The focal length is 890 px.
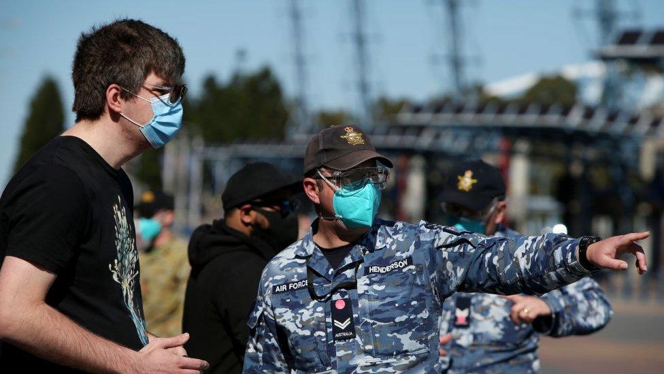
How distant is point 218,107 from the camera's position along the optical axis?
232 feet

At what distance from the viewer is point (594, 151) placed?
3303 cm

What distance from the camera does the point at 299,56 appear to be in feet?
193

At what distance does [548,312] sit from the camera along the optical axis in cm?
470

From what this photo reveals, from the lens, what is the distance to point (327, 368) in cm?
328

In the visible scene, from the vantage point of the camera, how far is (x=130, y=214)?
313cm

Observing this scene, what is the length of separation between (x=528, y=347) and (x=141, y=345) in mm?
2630

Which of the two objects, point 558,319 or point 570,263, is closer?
point 570,263

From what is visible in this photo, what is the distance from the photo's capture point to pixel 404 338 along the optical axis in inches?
128

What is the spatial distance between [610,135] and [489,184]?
2645 cm

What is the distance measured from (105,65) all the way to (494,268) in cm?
152

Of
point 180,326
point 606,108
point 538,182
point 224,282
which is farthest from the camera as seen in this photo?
point 538,182

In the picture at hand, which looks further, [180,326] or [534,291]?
[180,326]

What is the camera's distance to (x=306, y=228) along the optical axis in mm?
11195

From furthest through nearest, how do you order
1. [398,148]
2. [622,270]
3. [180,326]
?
[398,148] > [180,326] > [622,270]

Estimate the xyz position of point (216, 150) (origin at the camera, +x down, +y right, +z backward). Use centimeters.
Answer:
(-195, -628, -4828)

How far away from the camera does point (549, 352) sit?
14.6 metres

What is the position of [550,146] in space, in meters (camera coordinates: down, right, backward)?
(-1.60, 8.56, -35.03)

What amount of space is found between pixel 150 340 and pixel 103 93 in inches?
34.0

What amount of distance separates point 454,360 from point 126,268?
2434mm

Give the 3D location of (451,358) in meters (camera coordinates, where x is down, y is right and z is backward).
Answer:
(0.95, 0.66, -4.94)

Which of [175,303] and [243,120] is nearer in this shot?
[175,303]

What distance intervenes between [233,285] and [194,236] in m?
0.68
